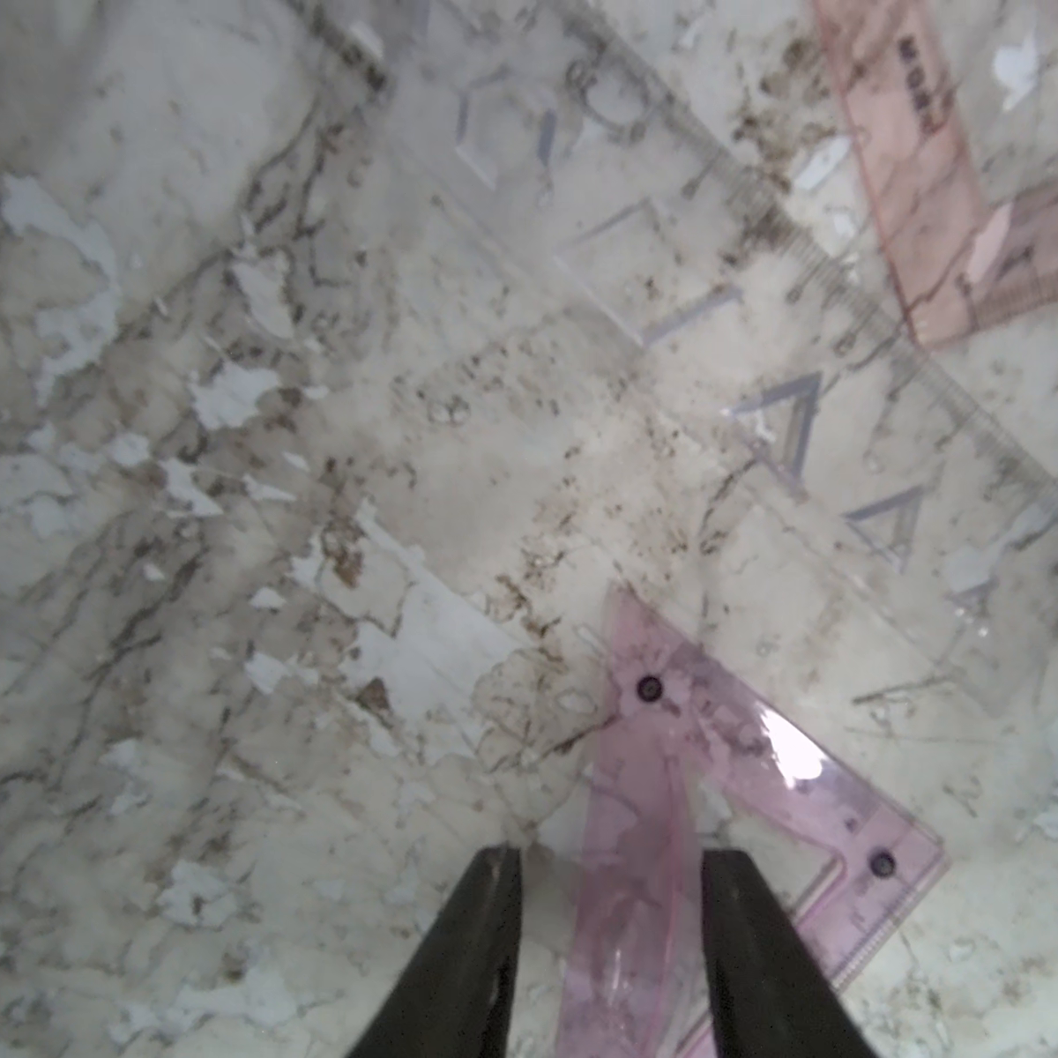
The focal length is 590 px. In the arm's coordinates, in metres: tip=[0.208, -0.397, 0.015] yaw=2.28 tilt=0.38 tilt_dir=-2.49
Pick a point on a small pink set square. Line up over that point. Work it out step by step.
Small pink set square: at (722, 760)
Going straight down, the gripper lands at: (605, 864)
Error right in the picture ≈ 0.019 m
Error up in the picture ≈ 0.017 m
Picture right, in the arm's axes = (cos(yaw), sin(yaw)) = (cos(2.28), sin(2.28)) = (-0.651, 0.759)
Picture up, in the arm's axes = (-sin(yaw), cos(yaw)) = (-0.759, -0.651)
Move = error right · picture right + error up · picture up = 0.019 · (-0.651, 0.759) + 0.017 · (-0.759, -0.651) = (-0.025, 0.003) m
Target = tip + move = (0.208, -0.397) + (-0.025, 0.003) = (0.183, -0.394) m
Length of the move = √((-0.025)² + 0.003²) = 0.025 m
Lined up already (within 0.02 m)? 0.025 ≥ 0.02, so no
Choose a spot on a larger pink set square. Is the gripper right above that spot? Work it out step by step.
Larger pink set square: at (1034, 184)
Going straight down, the gripper lands at: (605, 864)
Error right in the picture ≈ 0.062 m
Error up in the picture ≈ 0.100 m
Picture right, in the arm's axes = (cos(yaw), sin(yaw)) = (cos(2.28), sin(2.28)) = (-0.651, 0.759)
Picture up, in the arm's axes = (-sin(yaw), cos(yaw)) = (-0.759, -0.651)
Move = error right · picture right + error up · picture up = 0.062 · (-0.651, 0.759) + 0.100 · (-0.759, -0.651) = (-0.116, -0.018) m
Target = tip + move = (0.208, -0.397) + (-0.116, -0.018) = (0.092, -0.415) m
Length of the move = √((-0.116)² + (-0.018)²) = 0.117 m
Lined up (within 0.02 m)? 0.117 ≥ 0.02, so no
